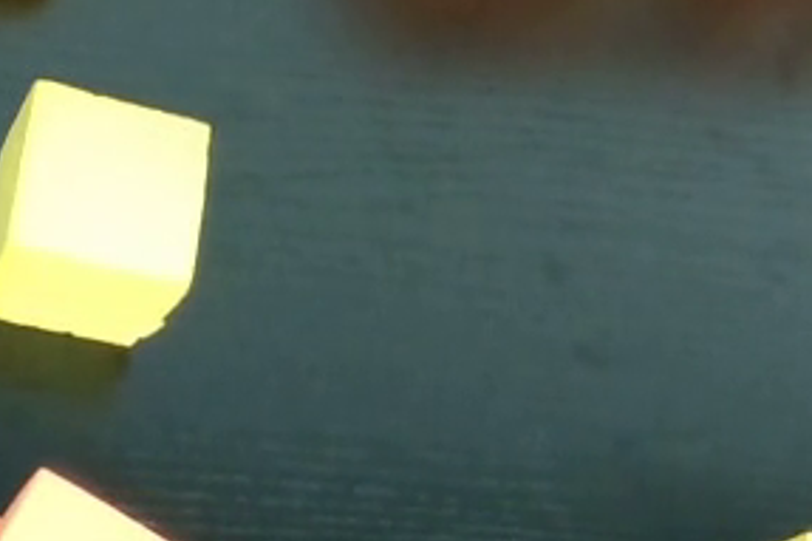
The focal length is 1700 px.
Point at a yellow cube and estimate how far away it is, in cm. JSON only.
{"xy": [91, 222], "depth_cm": 32.2}
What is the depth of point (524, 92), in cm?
42.3
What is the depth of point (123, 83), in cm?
38.2
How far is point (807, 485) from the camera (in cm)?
40.4
